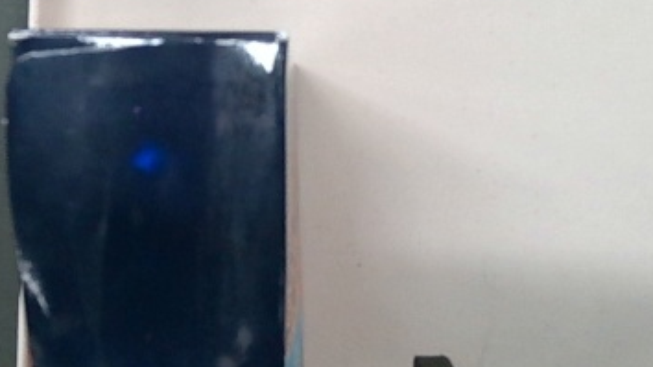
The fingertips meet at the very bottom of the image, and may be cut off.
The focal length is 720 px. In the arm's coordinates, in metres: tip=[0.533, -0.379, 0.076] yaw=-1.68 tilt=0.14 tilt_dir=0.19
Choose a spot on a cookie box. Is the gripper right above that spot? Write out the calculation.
Cookie box: pixel (154, 284)
Going straight down, the gripper lands at: (197, 358)
Offset right in the picture ≈ -0.004 m
Offset up in the picture ≈ 0.025 m
Picture right, in the arm's axes = (cos(yaw), sin(yaw)) = (cos(-1.68), sin(-1.68)) = (-0.109, -0.994)
Picture up, in the arm's axes = (-sin(yaw), cos(yaw)) = (0.994, -0.109)
Move = offset right × picture right + offset up × picture up = -0.004 × (-0.109, -0.994) + 0.025 × (0.994, -0.109) = (0.025, 0.001) m
Goal = tip + move = (0.533, -0.379) + (0.025, 0.001) = (0.558, -0.378) m
Length of the move = √(0.025² + 0.001²) = 0.025 m
Lined up (within 0.02 m)? 0.025 ≥ 0.02, so no
